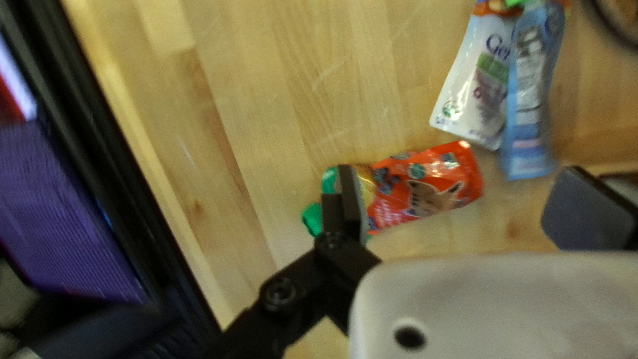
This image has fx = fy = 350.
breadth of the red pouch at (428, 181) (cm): 5.6
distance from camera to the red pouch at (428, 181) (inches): 10.8
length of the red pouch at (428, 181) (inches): 3.2
